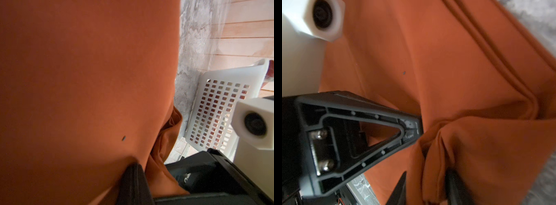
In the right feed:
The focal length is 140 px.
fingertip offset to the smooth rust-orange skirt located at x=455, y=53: 12 mm right, 76 mm up, 16 mm forward
